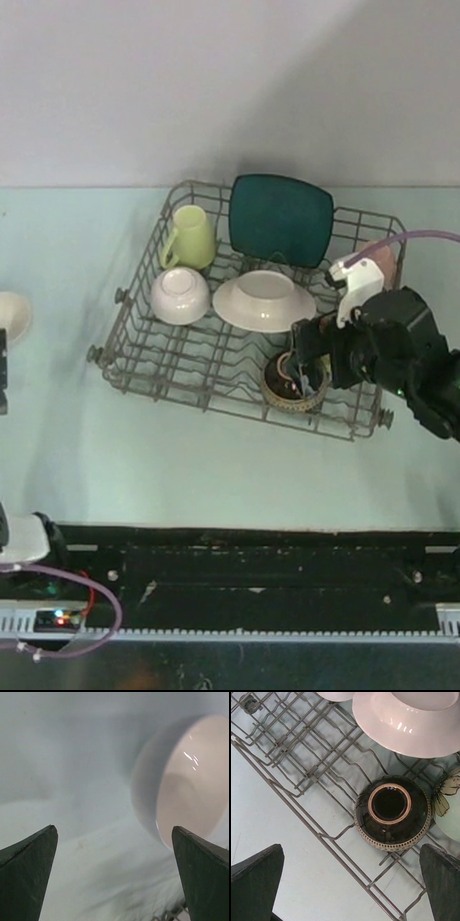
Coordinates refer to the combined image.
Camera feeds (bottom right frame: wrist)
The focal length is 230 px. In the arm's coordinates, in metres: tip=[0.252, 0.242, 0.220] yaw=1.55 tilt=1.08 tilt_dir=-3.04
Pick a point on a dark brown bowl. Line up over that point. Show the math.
Dark brown bowl: at (392, 812)
Where the gripper would land: (381, 857)
Offset right in the image ≈ 0.021 m
Offset up in the image ≈ 0.053 m
Image right, in the arm's axes = (cos(yaw), sin(yaw)) = (cos(1.55), sin(1.55)) = (0.021, 1.000)
Image up, in the arm's axes = (-sin(yaw), cos(yaw)) = (-1.000, 0.021)
Move = offset right × image right + offset up × image up = 0.021 × (0.021, 1.000) + 0.053 × (-1.000, 0.021) = (-0.053, 0.022) m
New position = tip + move = (0.252, 0.242) + (-0.053, 0.022) = (0.199, 0.264) m
Distance to move = √((-0.053)² + 0.022²) = 0.057 m
Lined up already (within 0.02 m)? 0.057 ≥ 0.02, so no
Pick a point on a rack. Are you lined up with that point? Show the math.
Rack: at (299, 762)
Where the gripper would land: (381, 857)
Offset right in the image ≈ -0.137 m
Offset up in the image ≈ 0.165 m
Image right, in the arm's axes = (cos(yaw), sin(yaw)) = (cos(1.55), sin(1.55)) = (0.021, 1.000)
Image up, in the arm's axes = (-sin(yaw), cos(yaw)) = (-1.000, 0.021)
Move = offset right × image right + offset up × image up = -0.137 × (0.021, 1.000) + 0.165 × (-1.000, 0.021) = (-0.168, -0.134) m
New position = tip + move = (0.252, 0.242) + (-0.168, -0.134) = (0.084, 0.108) m
Distance to move = √((-0.168)² + (-0.134)²) = 0.215 m
Lined up (within 0.02 m)? 0.215 ≥ 0.02, so no
